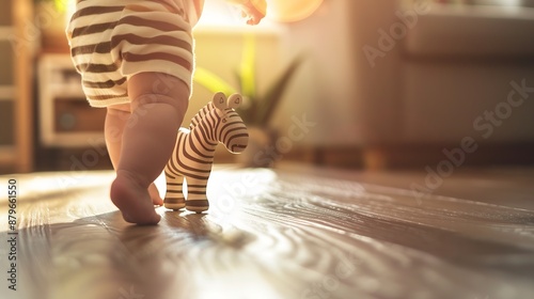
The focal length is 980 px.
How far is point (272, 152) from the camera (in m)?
2.678
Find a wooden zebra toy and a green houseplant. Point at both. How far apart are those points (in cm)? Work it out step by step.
Wooden zebra toy: pixel (203, 151), depth: about 131.0 cm
Green houseplant: pixel (253, 101), depth: about 278.7 cm
Gap across the image: about 14.5 cm
Depth gap = 278.7 - 131.0 = 147.7 cm
Distance = sqrt(gap across the image^2 + depth gap^2) = sqrt(14.5^2 + 147.7^2) = 148.4 cm
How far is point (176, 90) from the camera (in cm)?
121.8
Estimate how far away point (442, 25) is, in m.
2.490
